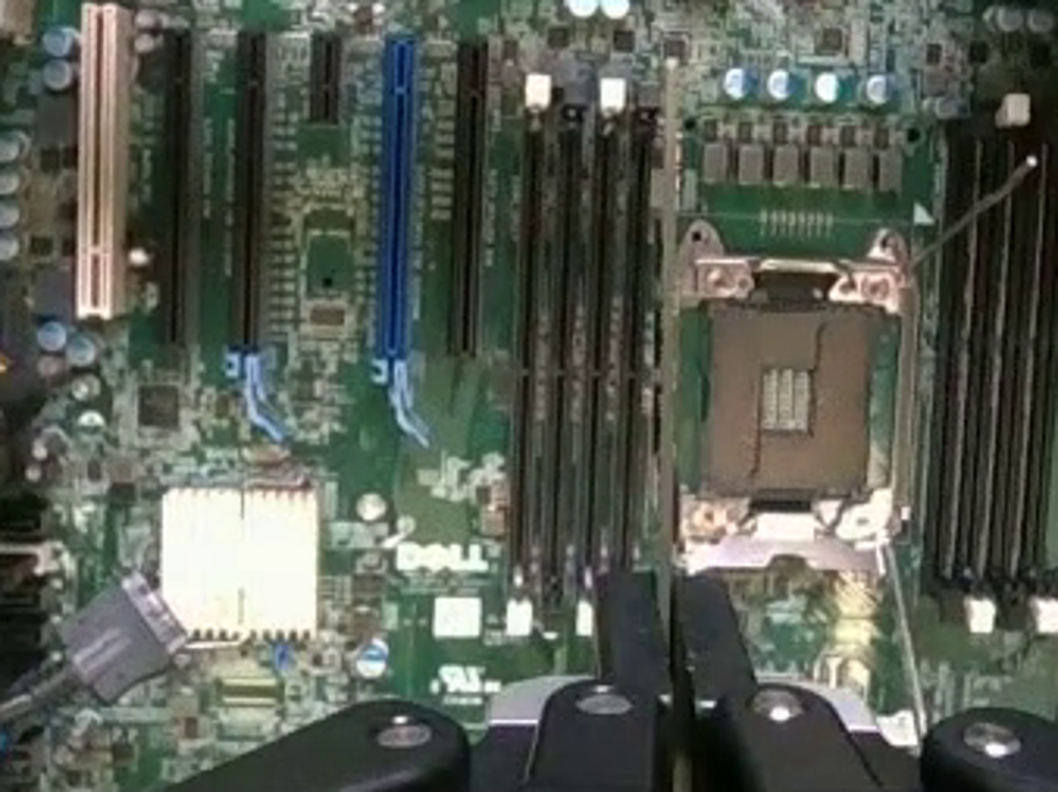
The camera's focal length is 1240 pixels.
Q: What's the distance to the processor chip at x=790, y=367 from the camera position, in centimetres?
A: About 36.6 cm from the camera.
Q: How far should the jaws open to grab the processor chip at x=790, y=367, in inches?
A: Roughly 1.9 in.
